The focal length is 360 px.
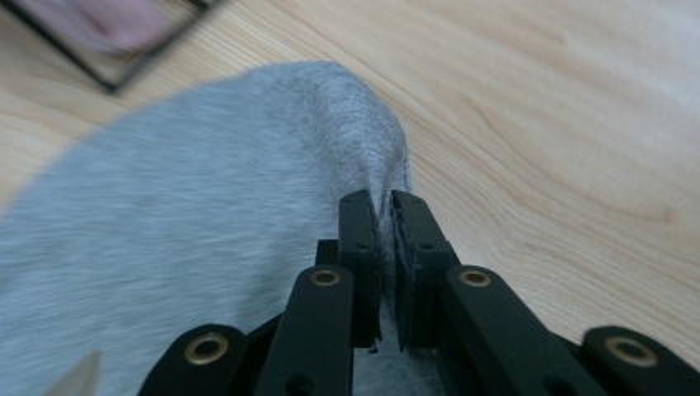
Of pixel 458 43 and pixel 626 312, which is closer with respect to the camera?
pixel 626 312

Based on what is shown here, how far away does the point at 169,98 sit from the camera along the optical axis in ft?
0.537

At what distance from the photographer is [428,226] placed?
8.8 cm

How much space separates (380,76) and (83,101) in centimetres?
14.3

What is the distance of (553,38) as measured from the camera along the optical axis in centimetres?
17.5

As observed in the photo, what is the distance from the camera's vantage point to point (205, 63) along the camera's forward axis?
0.577 feet

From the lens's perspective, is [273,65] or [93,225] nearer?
[93,225]

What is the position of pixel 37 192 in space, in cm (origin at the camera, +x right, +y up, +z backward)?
(-13.0, 0.3, -14.8)

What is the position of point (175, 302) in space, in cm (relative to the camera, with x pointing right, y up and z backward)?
(-6.6, -4.0, -13.6)

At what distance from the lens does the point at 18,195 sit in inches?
5.79

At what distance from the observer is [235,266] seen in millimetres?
129

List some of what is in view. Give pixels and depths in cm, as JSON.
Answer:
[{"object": "beanie", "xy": [248, 165], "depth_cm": 15.0}]

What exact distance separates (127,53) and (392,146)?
14.4 centimetres

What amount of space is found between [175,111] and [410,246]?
130mm

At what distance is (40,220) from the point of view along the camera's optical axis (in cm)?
14.4

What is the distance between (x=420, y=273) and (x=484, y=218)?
0.264ft

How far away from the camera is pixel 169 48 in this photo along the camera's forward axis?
7.05 inches

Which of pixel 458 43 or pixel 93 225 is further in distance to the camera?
pixel 458 43
